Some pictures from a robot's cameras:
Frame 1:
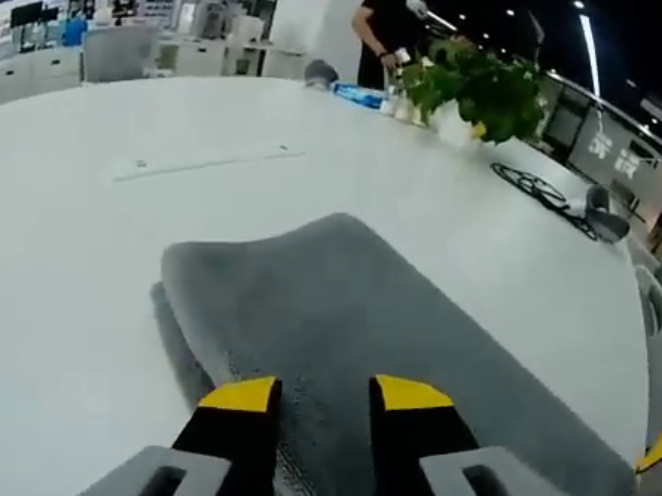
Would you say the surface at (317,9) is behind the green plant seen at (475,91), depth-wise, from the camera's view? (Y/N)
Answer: Y.
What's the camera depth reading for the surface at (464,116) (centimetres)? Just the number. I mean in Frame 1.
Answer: 62.6
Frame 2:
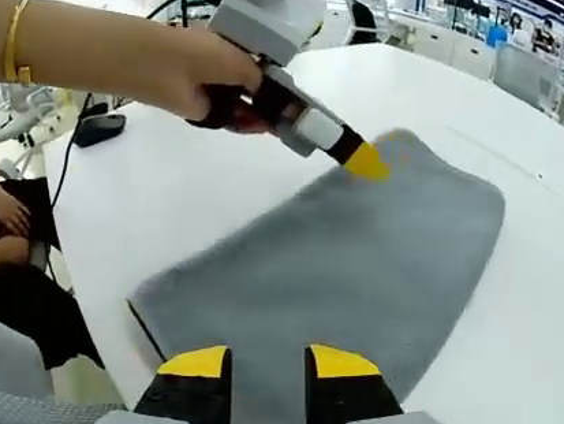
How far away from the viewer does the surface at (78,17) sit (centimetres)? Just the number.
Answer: 11.3
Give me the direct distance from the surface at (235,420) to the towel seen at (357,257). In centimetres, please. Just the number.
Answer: 15.8
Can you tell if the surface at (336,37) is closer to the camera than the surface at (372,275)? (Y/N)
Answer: N.
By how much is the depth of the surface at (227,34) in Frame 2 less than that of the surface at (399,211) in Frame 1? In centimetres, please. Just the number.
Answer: 19.7
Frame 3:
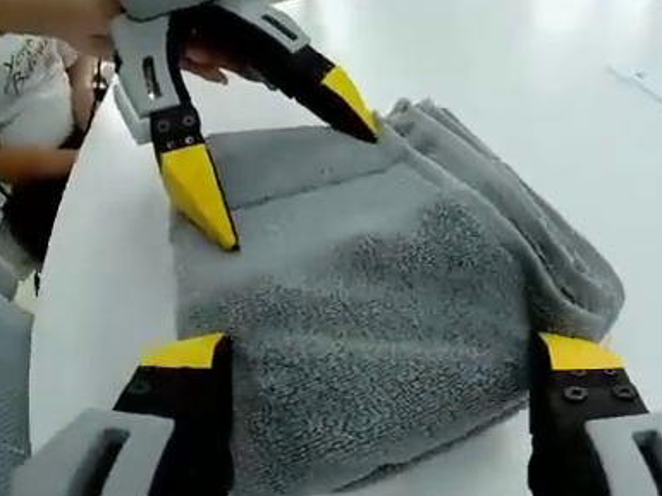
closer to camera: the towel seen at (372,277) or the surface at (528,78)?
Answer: towel seen at (372,277)
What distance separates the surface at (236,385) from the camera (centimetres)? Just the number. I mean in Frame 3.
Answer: 11.4
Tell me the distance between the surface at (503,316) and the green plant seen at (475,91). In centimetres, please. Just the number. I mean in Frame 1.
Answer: 58.3
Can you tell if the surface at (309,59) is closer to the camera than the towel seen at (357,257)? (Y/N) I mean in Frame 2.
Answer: N.
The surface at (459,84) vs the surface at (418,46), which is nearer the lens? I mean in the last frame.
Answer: surface at (459,84)
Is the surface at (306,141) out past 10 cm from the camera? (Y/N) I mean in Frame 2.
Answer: Y.
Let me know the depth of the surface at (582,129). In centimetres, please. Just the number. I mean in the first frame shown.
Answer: 391.2
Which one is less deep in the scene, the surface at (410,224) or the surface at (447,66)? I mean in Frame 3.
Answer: surface at (410,224)
